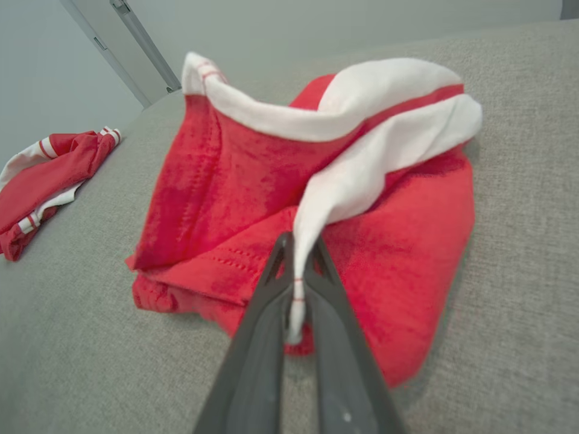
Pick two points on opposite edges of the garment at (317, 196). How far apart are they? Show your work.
Real size ≈ 12.3 cm
Endpoints: (168, 153), (466, 240)
Size in pixels = √((466 − 168)² + (240 − 153)²) = 310 px
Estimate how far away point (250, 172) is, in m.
0.114
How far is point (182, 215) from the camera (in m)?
0.126
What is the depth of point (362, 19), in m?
0.566
